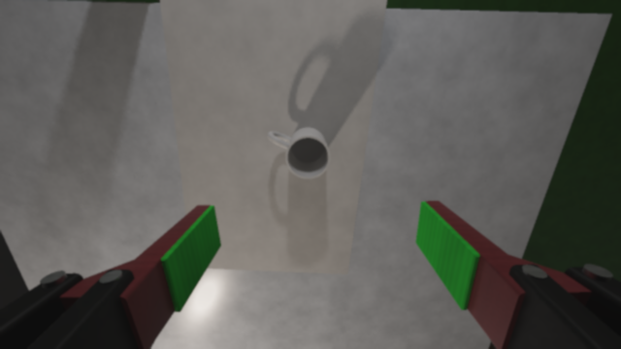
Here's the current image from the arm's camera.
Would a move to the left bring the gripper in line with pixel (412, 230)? No
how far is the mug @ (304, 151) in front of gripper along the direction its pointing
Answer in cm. 32.1 cm
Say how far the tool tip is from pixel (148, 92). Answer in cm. 42.4 cm
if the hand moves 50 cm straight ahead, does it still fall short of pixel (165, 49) No
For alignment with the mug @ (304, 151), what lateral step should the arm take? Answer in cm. Left 1.9 cm
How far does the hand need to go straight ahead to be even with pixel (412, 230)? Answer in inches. 13.1 in
